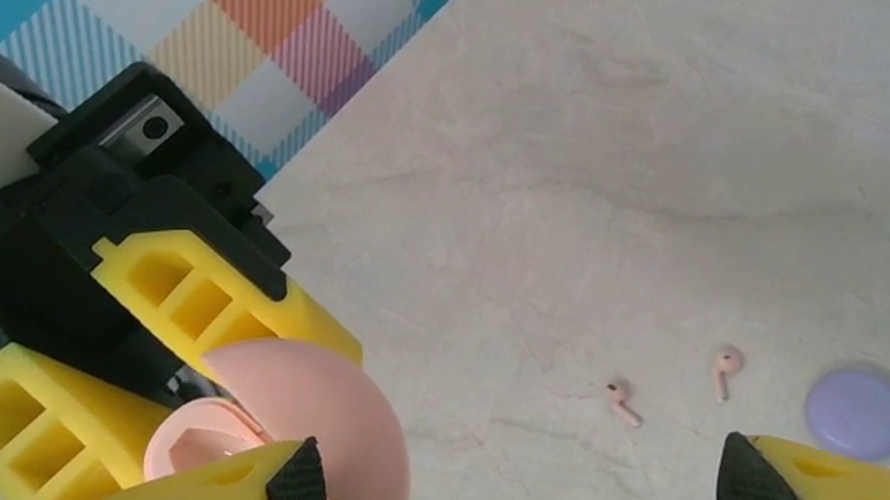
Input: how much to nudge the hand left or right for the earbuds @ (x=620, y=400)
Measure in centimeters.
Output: 6.9cm to the right
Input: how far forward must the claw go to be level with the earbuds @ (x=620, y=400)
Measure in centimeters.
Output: 25.5cm
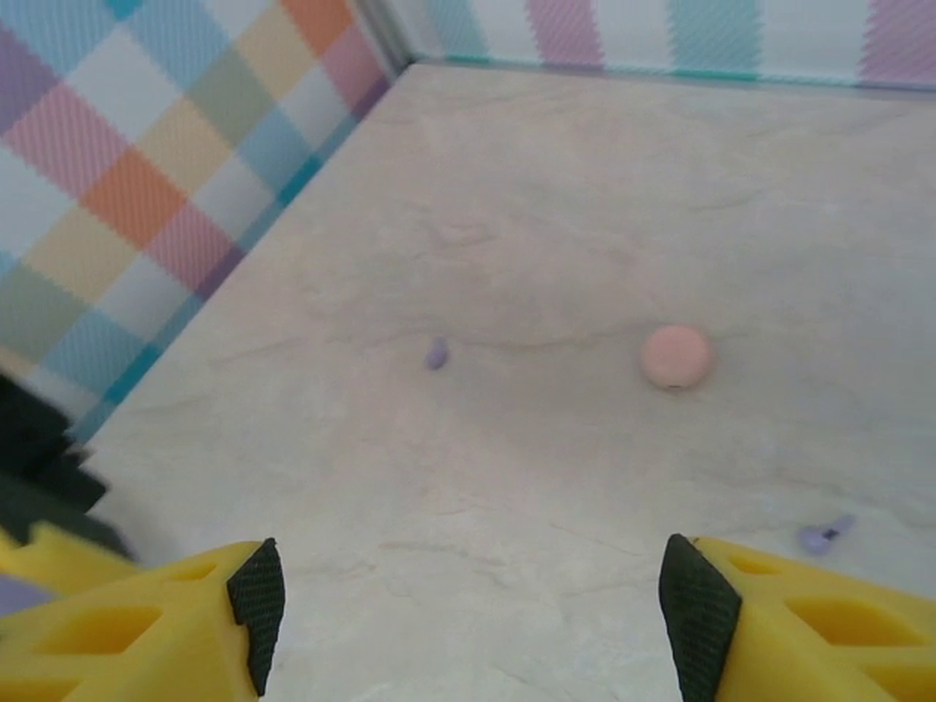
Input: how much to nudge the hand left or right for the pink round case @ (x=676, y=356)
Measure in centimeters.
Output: 15.5cm to the right
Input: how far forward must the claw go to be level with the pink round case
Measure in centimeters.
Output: 30.9cm
